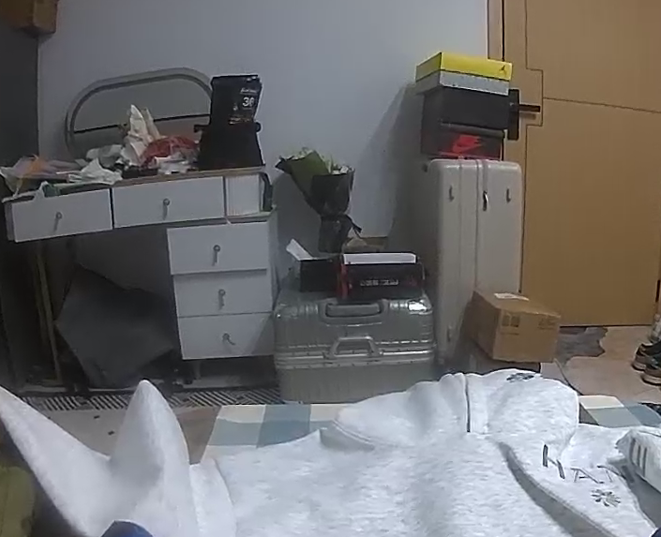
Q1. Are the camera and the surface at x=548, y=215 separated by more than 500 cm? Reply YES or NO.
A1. NO

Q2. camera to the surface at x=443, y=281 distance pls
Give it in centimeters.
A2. 177 cm

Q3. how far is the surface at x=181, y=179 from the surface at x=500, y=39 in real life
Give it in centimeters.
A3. 125 cm

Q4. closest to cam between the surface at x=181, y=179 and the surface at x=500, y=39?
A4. the surface at x=181, y=179

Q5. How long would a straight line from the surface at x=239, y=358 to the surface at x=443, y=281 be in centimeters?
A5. 70 cm

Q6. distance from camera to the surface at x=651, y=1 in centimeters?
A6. 195 cm

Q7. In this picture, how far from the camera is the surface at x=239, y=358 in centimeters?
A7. 187 cm

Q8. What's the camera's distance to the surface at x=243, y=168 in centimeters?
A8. 178 cm

